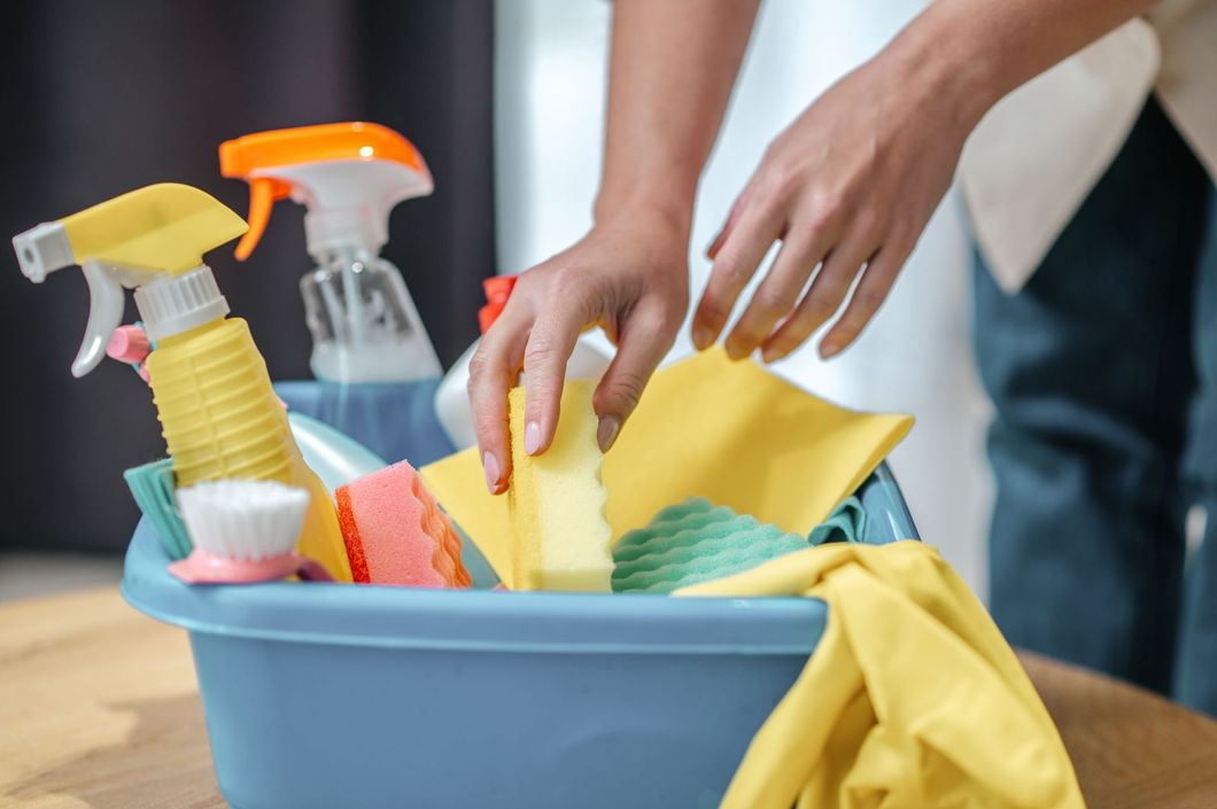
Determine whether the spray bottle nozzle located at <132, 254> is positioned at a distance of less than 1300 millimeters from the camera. yep
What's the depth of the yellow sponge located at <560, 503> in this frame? 779 millimeters
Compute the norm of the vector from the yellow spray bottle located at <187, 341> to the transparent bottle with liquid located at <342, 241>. 365 millimeters
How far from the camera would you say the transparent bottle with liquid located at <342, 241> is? 1085 millimeters
